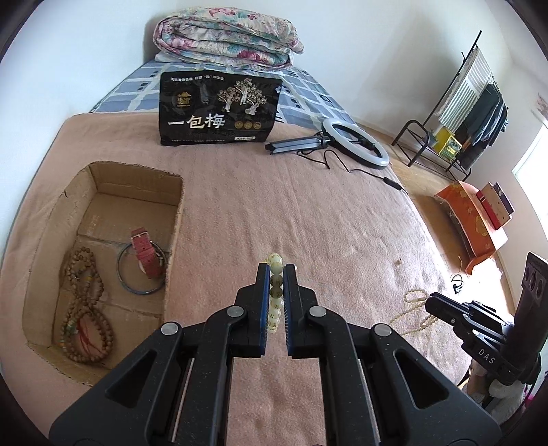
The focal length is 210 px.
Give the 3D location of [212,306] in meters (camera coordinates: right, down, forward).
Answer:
(-0.074, 0.106, 0.227)

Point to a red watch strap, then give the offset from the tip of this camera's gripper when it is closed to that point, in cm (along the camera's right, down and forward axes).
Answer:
(144, 252), offset (-13.1, 0.1, 5.0)

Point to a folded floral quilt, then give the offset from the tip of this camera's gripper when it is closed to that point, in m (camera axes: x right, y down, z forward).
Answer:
(225, 37), offset (-0.230, -0.872, 0.578)

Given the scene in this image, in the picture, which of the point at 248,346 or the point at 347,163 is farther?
the point at 347,163

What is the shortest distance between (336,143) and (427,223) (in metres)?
1.08

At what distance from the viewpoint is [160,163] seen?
33.1cm

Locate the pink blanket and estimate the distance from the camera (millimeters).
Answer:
(308,213), 369 millimeters

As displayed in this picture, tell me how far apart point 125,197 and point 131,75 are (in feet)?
2.38

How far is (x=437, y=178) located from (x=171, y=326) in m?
2.61

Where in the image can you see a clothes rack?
(459, 113)

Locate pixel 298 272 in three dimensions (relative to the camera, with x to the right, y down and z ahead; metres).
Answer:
(0.033, 0.080, 0.291)

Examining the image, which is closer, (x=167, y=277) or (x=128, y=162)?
(x=167, y=277)

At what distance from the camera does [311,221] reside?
1.180 feet

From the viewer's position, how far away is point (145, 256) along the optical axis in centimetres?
18.1

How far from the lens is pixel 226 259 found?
0.885 ft

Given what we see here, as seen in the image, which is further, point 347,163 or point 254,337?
point 347,163

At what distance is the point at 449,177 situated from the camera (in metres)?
2.17

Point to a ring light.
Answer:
[356,140]

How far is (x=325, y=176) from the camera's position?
18.00 inches

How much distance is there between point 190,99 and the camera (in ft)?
1.04

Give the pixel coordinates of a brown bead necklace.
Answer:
(82, 308)

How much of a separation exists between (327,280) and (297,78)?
1.19m

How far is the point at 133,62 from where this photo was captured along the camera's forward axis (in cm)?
56.6
